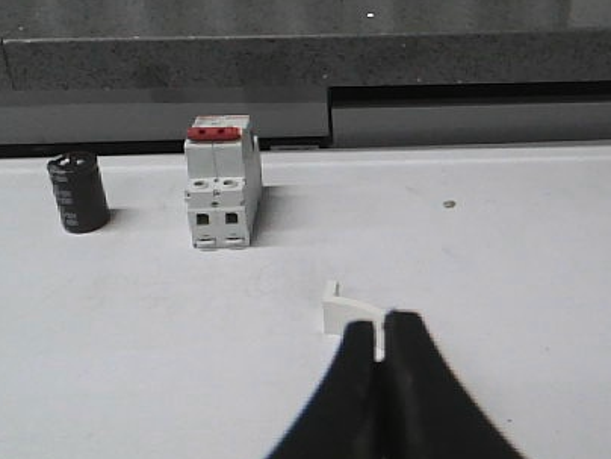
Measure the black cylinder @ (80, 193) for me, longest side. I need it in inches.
It comes to about 2.1 in.
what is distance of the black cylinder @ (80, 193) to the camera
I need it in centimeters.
Around 47.5 cm.
